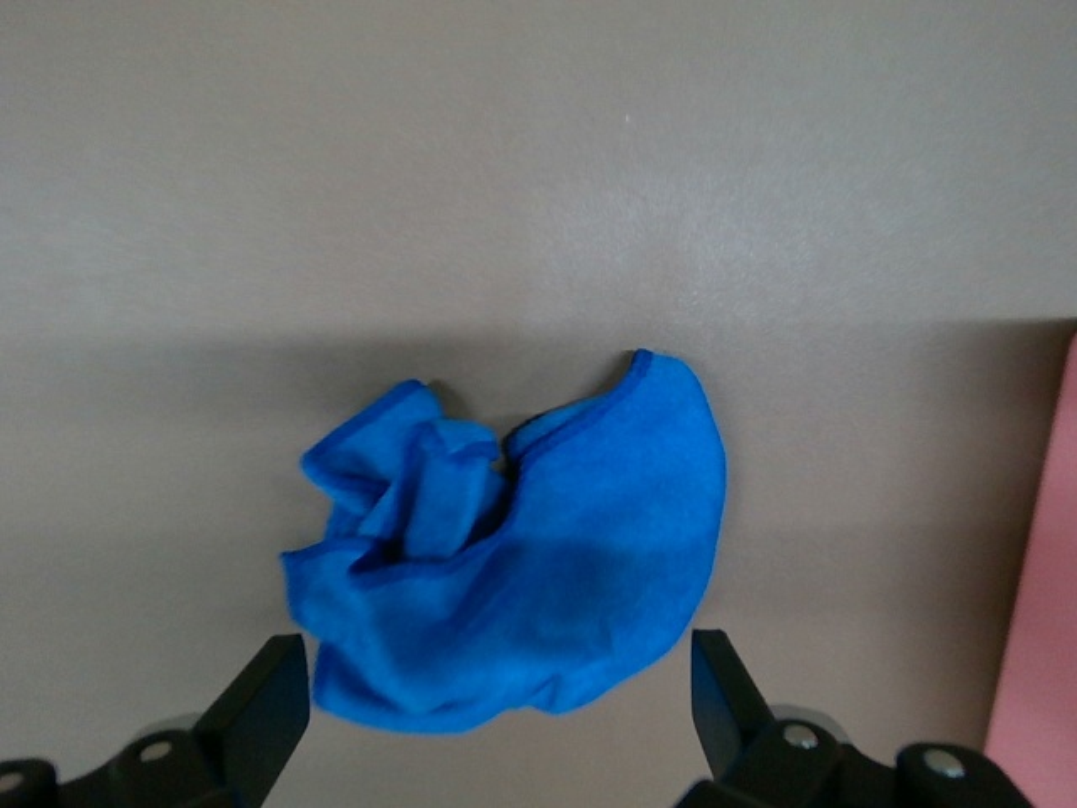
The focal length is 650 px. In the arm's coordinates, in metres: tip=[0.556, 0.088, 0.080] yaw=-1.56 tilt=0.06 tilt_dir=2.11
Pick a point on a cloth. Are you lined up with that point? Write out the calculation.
Cloth: at (539, 571)
Spot straight below the gripper: (518, 551)
Gap right in the picture ≈ 0.008 m
Gap up in the picture ≈ -0.006 m
Picture right, in the arm's axes = (cos(yaw), sin(yaw)) = (cos(-1.56), sin(-1.56)) = (0.011, -1.000)
Picture up, in the arm's axes = (-sin(yaw), cos(yaw)) = (1.000, 0.011)
Move = gap right * picture right + gap up * picture up = 0.008 * (0.011, -1.000) + (-0.006) * (1.000, 0.011) = (-0.006, -0.008) m
Goal = tip + move = (0.556, 0.088) + (-0.006, -0.008) = (0.550, 0.080) m
Distance to move = sqrt((-0.006)^2 + (-0.008)^2) = 0.010 m
Lined up (within 0.02 m)? 0.010 < 0.02, so yes
